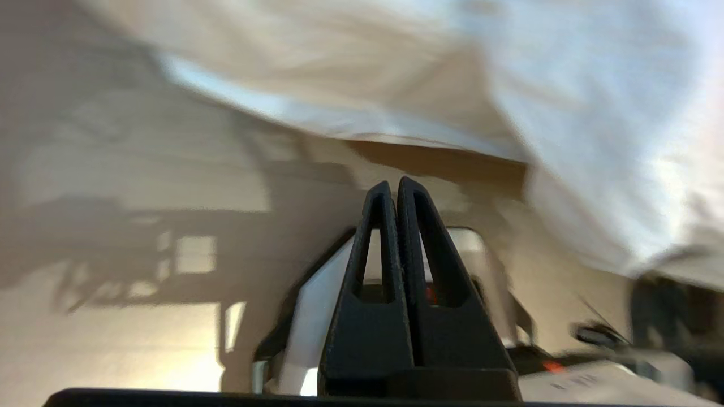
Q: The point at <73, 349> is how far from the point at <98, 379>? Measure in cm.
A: about 7.7cm
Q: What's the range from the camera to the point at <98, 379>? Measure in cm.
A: about 72.1cm
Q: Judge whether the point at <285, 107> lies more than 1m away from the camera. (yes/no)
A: no
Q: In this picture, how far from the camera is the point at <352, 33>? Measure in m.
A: about 0.401m
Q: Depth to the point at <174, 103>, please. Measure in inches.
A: about 30.6in
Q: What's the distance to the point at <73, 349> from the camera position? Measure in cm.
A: about 71.2cm
